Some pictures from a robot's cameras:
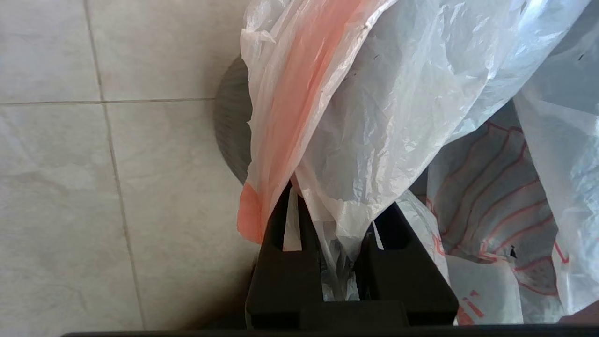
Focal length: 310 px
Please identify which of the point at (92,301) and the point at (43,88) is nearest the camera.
That's the point at (43,88).
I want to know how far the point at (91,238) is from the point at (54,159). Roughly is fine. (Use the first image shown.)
It's about 12 cm.
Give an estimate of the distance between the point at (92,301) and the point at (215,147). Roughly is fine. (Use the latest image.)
Close to 28 cm.
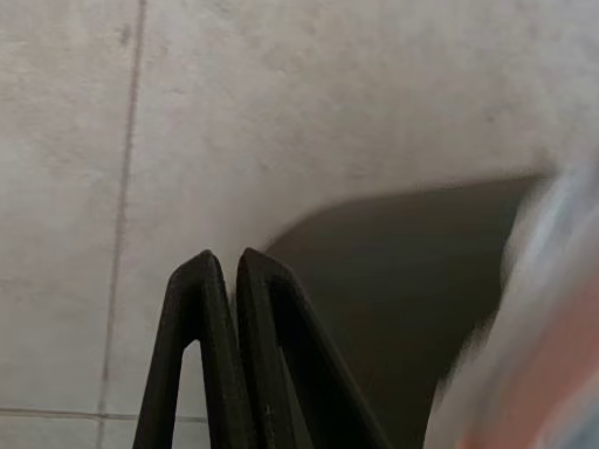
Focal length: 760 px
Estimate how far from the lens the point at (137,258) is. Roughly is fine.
39 cm.
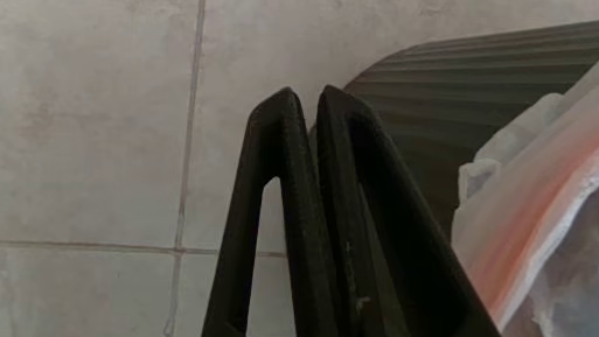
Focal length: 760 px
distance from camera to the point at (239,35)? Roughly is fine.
Depth: 40 cm.
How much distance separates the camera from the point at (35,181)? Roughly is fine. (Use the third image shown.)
Estimated at 38 cm.
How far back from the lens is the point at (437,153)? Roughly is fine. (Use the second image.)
That's 47 cm.
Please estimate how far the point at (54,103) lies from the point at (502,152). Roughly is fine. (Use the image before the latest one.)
Looks like 26 cm.
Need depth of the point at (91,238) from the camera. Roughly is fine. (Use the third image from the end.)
Maybe 40 cm.
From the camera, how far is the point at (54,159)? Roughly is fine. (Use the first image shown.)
Estimated at 35 cm.
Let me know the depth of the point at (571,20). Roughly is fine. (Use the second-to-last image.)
I'd estimate 50 cm.
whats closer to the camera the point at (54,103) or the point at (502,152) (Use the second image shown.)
The point at (54,103), by the look of it.
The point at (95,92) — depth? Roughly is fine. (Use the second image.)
38 cm from the camera.
